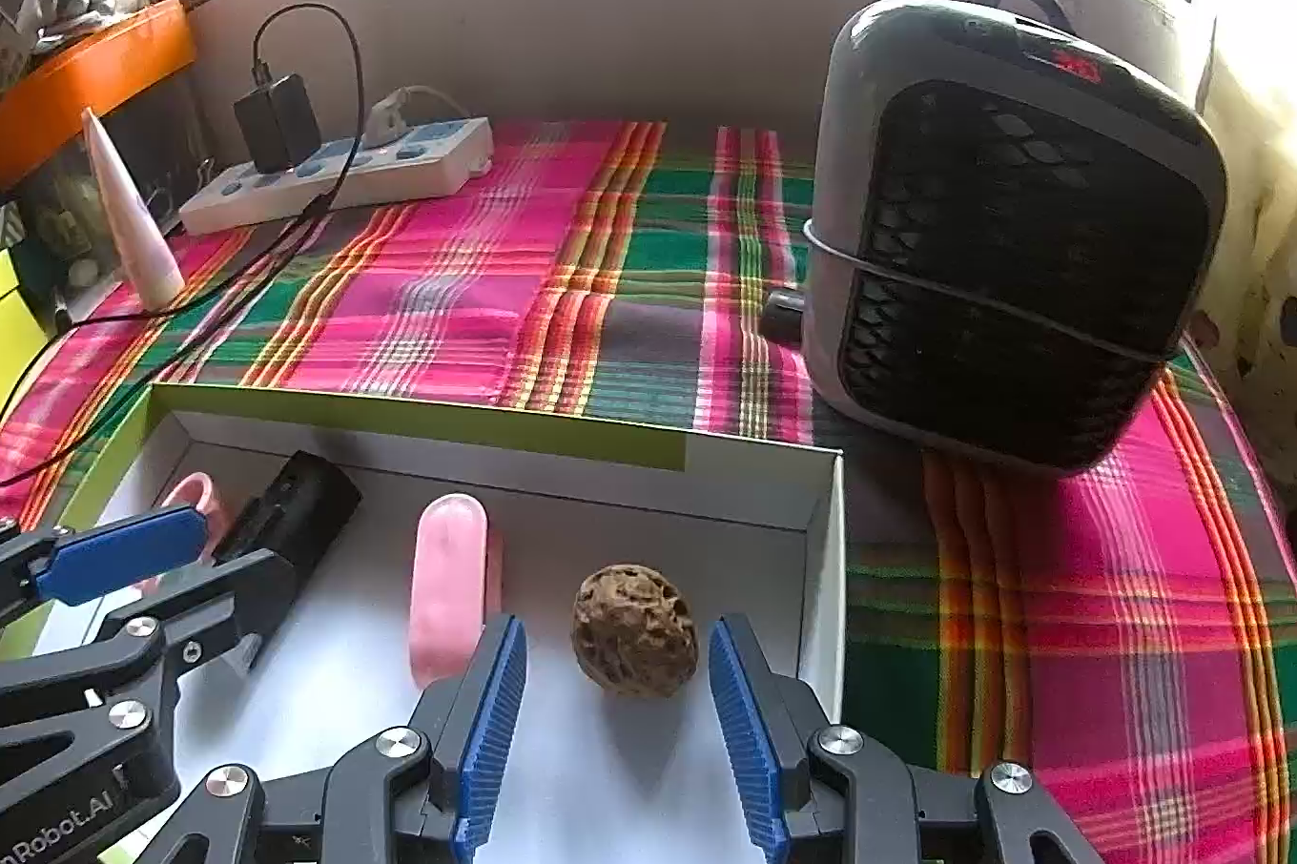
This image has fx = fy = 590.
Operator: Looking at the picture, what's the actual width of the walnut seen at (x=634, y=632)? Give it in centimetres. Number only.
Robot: 2.6
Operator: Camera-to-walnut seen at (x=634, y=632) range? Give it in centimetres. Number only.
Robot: 11.9
